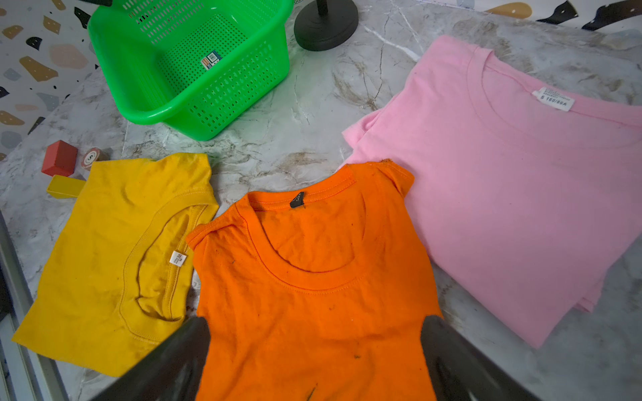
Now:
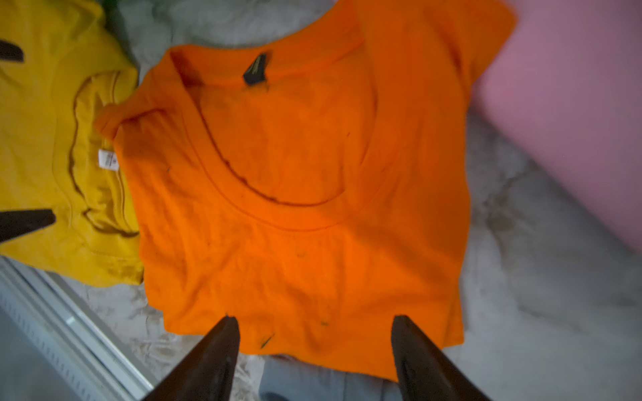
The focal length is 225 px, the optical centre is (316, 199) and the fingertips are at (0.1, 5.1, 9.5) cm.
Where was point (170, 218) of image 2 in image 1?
[228, 298]
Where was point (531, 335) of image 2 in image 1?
out of view
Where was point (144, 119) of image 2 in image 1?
[222, 230]
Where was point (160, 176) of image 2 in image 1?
[227, 266]
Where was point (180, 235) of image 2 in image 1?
[234, 312]
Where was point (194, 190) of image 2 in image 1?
[250, 274]
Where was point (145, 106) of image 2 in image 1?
[226, 223]
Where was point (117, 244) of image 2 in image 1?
[155, 328]
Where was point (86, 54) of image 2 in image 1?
[194, 194]
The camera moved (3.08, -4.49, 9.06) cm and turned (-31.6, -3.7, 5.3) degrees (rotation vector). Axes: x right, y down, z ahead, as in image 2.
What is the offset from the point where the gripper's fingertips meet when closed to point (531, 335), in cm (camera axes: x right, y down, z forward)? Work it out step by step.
In image 1: out of view, so can't triangulate
Depth by eye ≈ 13.6 cm
Right of the camera ≈ 13.1 cm
Down from the camera ≈ 7.7 cm
From the fingertips = (right, down, depth) - fingertips = (13.1, 7.7, 13.6) - (0.1, 5.1, 9.5) = (13.0, 2.6, 4.1) cm
Would closing now pinch that exact spot? no
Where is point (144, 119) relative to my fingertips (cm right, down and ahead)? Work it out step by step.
In image 1: (222, 230)
Lens distortion: small
Without the rotation = (222, 230) rotated by (31.6, 3.7, -5.3) degrees = (230, 110)
Disparity in x = 230 - 144 = 86 px
Pixels from centre = 230 - 316 = -86 px
Depth = (focal length · move right - pixels from centre · move ahead) / disparity = (225 · 3.08 - (-86) · 9.06) / 86 = (693 - (-779.16)) / 86 = 1472.16 / 86 = 17.1 cm
Right of the camera ≈ -13.1 cm
Down from the camera ≈ -5.7 cm
From the fingertips = (right, down, depth) - fingertips = (-13.1, -5.7, 17.1) - (0.1, 5.1, 9.5) = (-13.2, -10.8, 7.6) cm
Would closing now pinch that exact spot? no
